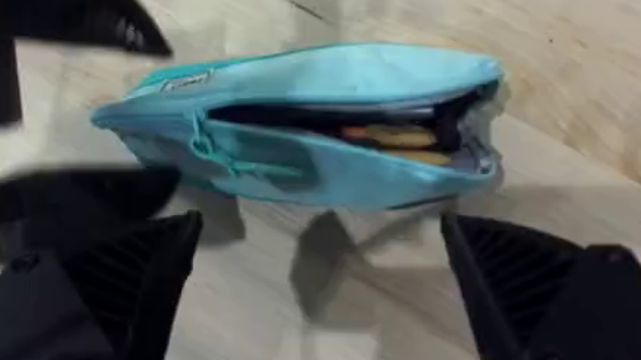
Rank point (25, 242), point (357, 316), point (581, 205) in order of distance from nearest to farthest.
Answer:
point (25, 242) → point (581, 205) → point (357, 316)

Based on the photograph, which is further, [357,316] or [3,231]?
[357,316]

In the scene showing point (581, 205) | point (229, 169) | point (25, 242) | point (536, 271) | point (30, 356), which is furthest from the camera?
point (581, 205)

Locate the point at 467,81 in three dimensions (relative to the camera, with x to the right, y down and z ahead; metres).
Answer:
(0.072, -0.048, 0.263)

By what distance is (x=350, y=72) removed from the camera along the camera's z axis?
0.27 meters

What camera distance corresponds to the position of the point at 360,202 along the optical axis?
29.3 centimetres

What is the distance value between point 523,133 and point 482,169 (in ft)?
0.21

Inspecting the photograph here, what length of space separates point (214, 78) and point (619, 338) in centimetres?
24.3

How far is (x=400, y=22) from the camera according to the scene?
342 millimetres

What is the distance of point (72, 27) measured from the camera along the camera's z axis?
0.25 metres

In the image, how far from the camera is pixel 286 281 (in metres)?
0.35

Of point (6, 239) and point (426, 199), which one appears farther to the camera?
point (426, 199)

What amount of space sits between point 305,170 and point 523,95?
0.15 m

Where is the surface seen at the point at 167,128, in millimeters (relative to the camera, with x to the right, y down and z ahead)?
(-80, -27, 281)

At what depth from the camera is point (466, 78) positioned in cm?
26.3

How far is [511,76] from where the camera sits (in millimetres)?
326

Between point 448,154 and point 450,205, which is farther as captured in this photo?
point 450,205

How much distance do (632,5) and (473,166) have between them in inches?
5.63

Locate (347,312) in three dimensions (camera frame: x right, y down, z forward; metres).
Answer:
(0.017, 0.085, 0.343)

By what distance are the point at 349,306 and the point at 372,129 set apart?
121 mm

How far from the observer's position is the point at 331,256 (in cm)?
34.6

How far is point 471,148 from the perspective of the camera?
29.0 cm
